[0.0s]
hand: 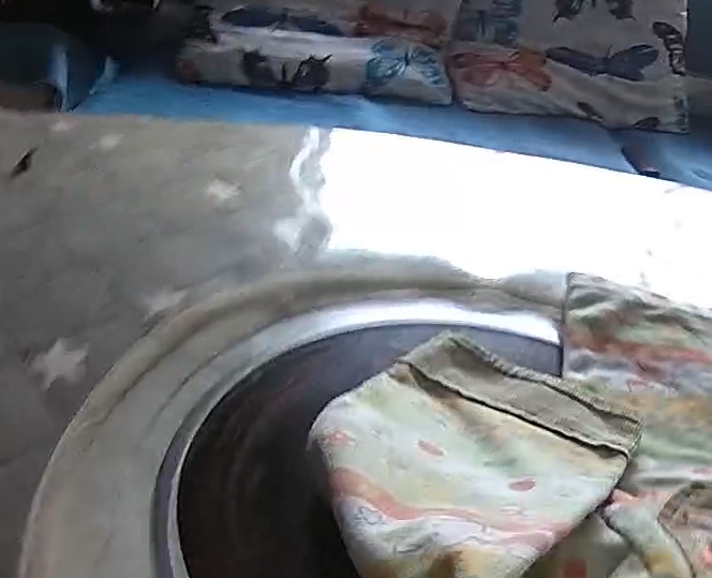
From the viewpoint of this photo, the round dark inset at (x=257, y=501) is 10.5 in away.
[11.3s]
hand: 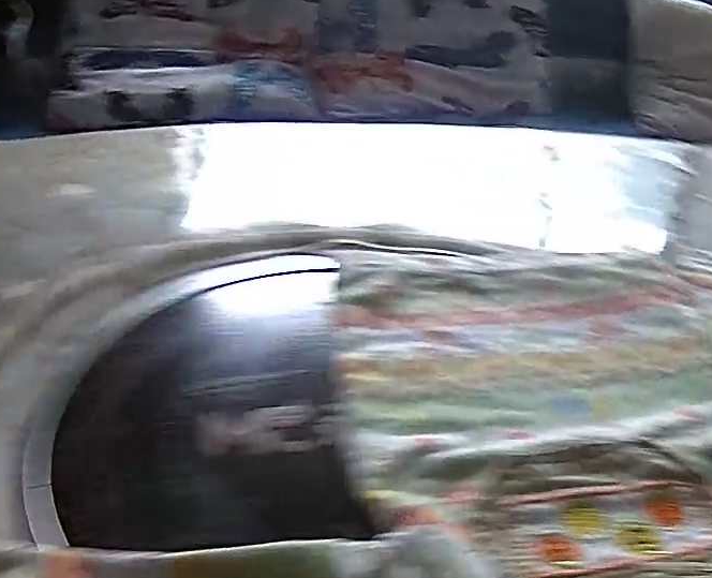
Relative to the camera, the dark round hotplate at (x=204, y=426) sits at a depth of 10.5 in.
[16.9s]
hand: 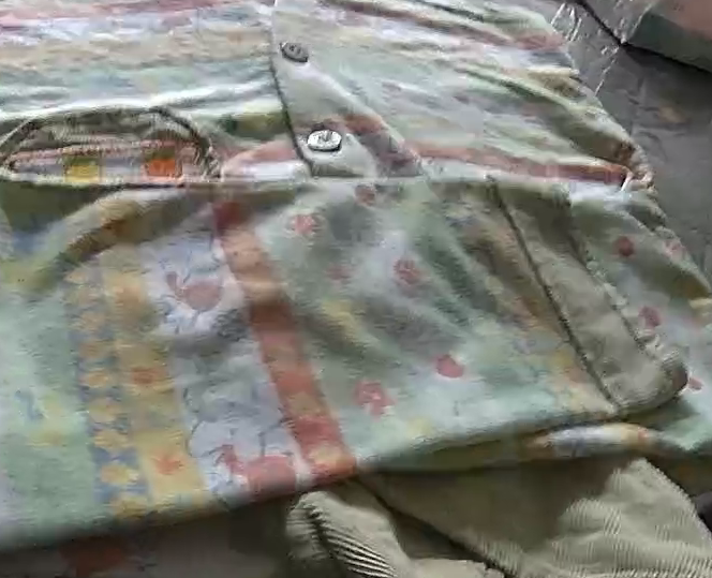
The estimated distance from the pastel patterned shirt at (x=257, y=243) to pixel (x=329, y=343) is 1.6 in.
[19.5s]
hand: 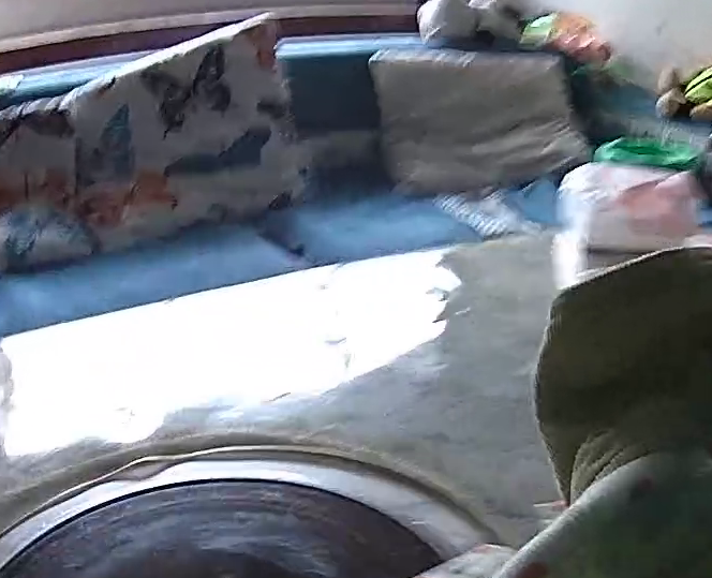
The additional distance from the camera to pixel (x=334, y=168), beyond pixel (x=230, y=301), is 60.3 in.
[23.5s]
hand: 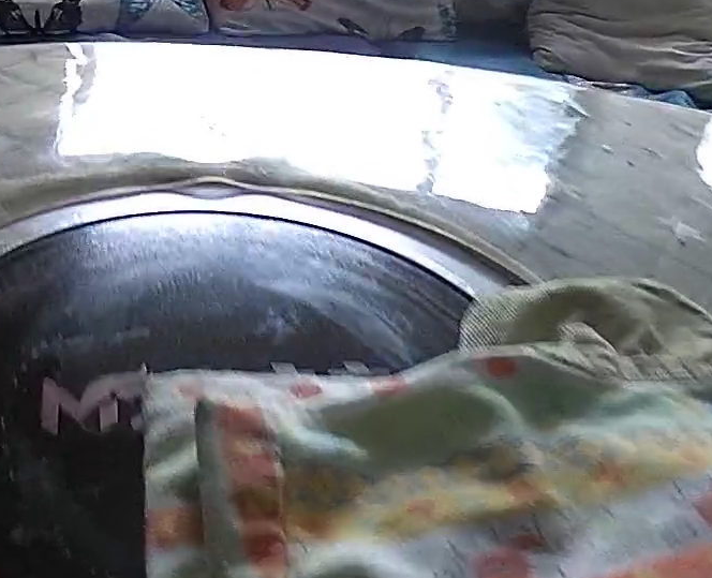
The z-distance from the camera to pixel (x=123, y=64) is 18.6 in.
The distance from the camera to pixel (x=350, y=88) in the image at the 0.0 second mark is 65.2 in.
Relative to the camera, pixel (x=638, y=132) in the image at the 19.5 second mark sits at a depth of 88.1 in.
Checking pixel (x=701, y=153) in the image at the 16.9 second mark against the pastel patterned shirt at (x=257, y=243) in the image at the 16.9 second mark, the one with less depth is the pastel patterned shirt at (x=257, y=243) in the image at the 16.9 second mark.
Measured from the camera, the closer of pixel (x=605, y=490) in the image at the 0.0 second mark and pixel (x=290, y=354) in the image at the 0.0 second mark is pixel (x=605, y=490) in the image at the 0.0 second mark.
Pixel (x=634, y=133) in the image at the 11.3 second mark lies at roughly 72.6 in from the camera.
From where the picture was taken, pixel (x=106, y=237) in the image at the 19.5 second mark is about 68.0 in away.
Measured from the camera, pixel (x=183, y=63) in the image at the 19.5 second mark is 74.0 in away.
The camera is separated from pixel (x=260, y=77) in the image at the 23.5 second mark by 19.0 in.
